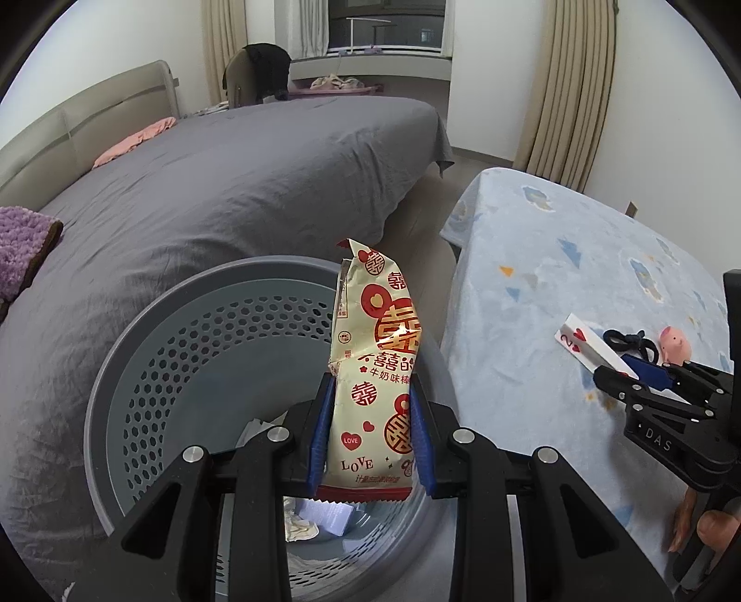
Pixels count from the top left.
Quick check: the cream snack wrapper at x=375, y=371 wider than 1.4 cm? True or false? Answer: True
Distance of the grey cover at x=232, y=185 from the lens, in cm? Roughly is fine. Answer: 34 cm
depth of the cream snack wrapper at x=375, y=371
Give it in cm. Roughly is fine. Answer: 11 cm
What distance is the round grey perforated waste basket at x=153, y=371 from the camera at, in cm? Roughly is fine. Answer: 20 cm
